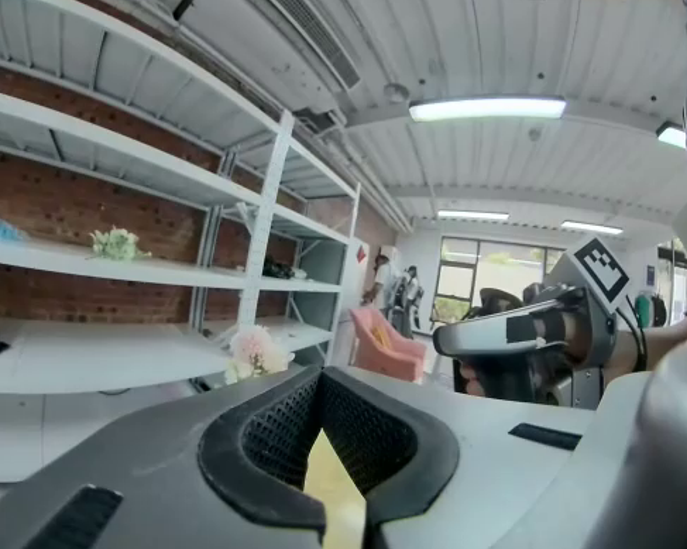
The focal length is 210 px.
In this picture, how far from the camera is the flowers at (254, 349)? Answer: about 31 cm
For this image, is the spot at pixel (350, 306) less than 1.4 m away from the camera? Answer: no
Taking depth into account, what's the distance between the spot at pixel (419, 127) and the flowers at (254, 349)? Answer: about 279 cm
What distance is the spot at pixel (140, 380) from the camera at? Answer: about 57 cm
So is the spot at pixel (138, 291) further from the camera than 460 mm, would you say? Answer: yes
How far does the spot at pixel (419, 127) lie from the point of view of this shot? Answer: about 215 cm
